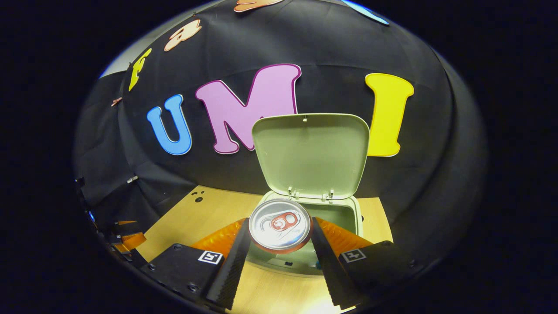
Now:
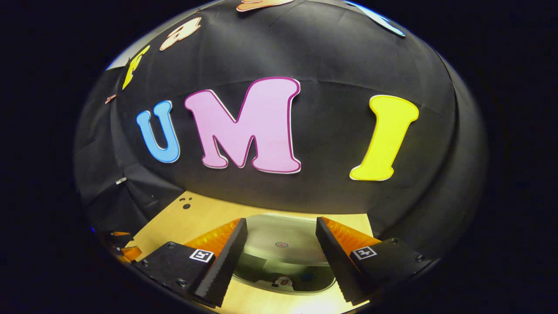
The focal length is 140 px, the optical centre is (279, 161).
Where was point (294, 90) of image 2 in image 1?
[296, 73]
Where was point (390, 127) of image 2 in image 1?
[389, 102]
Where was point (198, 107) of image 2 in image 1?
[209, 96]
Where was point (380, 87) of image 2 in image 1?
[373, 66]
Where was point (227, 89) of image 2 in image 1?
[235, 78]
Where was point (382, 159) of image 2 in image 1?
[386, 134]
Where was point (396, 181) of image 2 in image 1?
[403, 160]
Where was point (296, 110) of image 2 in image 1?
[299, 91]
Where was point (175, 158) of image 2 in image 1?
[187, 149]
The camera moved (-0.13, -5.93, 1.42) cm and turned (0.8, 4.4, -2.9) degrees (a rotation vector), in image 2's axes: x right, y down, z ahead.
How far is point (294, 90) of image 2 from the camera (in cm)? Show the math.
Same point in image 1: (296, 73)
Lens distortion: too large to triangulate
Estimated depth ≈ 27.3 cm
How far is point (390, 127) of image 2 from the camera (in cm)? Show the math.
Same point in image 1: (389, 102)
Lens distortion: too large to triangulate
Estimated depth ≈ 26.0 cm
